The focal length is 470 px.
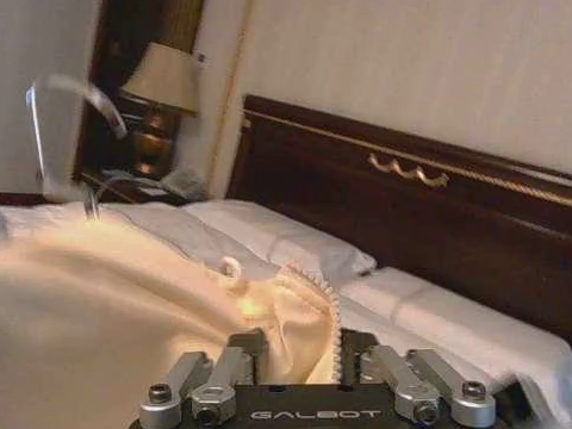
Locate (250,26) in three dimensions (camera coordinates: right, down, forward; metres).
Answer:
(-0.190, -1.008, 2.562)

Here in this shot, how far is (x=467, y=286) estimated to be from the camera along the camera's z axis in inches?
70.93

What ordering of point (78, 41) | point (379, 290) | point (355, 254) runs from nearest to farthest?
1. point (379, 290)
2. point (355, 254)
3. point (78, 41)

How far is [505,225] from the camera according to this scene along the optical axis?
1.719 meters

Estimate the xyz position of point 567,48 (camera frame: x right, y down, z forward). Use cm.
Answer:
(97.1, -57.2, 165.2)

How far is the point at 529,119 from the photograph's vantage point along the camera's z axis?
5.641 ft

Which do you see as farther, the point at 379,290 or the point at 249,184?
the point at 249,184

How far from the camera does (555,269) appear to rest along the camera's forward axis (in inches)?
63.80

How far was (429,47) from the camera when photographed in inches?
76.95

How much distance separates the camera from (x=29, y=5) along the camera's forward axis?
3.155m

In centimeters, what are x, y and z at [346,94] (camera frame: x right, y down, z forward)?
(27.6, -54.9, 219.0)

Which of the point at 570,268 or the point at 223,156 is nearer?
the point at 570,268

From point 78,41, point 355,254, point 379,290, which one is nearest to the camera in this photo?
point 379,290

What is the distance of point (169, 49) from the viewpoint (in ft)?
8.391

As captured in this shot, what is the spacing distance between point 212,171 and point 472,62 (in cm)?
148.0

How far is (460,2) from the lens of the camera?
6.177ft

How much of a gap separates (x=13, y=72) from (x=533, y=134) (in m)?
3.213

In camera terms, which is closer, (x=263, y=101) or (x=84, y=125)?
(x=263, y=101)

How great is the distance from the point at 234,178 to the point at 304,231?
0.631 metres

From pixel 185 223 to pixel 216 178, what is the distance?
0.933m

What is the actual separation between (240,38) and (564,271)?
1.948 meters

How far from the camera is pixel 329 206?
2.192m

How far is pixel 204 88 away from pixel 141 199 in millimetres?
878
